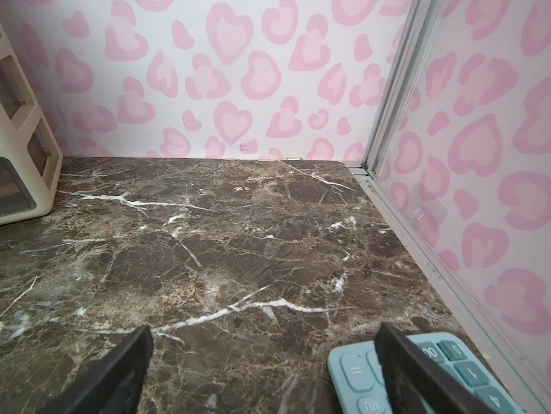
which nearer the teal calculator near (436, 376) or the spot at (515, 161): The teal calculator near (436, 376).
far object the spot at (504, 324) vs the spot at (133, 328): The spot at (504, 324).
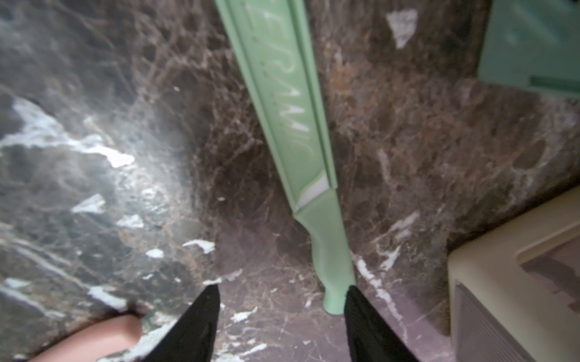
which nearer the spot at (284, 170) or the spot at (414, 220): The spot at (284, 170).
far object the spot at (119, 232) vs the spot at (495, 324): The spot at (495, 324).
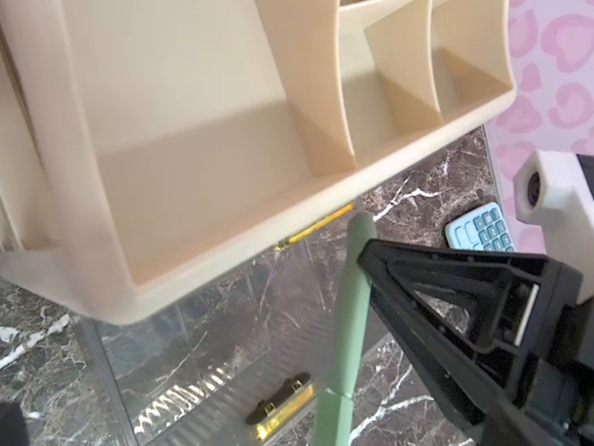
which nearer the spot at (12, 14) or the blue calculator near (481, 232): The spot at (12, 14).
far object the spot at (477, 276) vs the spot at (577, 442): The spot at (477, 276).
